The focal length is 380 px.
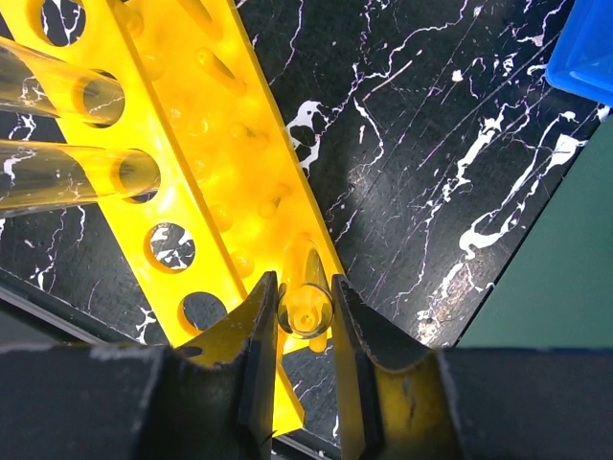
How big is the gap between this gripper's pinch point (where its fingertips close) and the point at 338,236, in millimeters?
98

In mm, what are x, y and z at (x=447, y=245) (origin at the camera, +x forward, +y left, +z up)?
(242, -89, -8)

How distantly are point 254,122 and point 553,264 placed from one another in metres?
0.21

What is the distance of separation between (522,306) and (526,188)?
78 mm

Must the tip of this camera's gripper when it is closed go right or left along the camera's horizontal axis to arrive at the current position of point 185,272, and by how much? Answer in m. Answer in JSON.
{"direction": "left", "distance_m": 0.050}

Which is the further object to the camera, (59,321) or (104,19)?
(59,321)

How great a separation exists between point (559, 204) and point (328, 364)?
18.3 centimetres

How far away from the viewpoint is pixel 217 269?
0.15 meters

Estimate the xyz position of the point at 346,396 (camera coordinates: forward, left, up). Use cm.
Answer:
(9.7, -0.9, -4.2)

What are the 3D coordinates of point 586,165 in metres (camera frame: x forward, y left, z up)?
(0.226, -0.169, 0.042)

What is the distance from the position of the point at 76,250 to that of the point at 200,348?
0.22 metres

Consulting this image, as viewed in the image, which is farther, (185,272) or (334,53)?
(334,53)

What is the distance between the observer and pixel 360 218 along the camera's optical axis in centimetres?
24.0

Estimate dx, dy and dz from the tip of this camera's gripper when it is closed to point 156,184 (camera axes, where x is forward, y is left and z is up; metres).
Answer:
(-0.001, 0.059, 0.039)

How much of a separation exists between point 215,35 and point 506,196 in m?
0.20

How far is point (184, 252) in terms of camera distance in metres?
0.25

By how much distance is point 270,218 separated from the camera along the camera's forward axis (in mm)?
217

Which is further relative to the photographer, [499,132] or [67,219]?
[67,219]

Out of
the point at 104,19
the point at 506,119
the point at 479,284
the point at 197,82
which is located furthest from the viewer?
the point at 479,284

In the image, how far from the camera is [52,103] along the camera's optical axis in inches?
5.12

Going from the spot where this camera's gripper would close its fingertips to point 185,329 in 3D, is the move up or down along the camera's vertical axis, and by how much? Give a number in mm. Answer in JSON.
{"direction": "down", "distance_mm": 22}

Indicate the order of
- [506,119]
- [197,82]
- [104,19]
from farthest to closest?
[506,119]
[197,82]
[104,19]

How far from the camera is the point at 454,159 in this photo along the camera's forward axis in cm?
23.1

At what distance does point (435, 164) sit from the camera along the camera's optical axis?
23.2 centimetres

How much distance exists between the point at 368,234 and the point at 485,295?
0.09 meters

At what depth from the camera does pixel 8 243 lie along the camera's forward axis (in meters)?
0.25

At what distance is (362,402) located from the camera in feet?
0.23
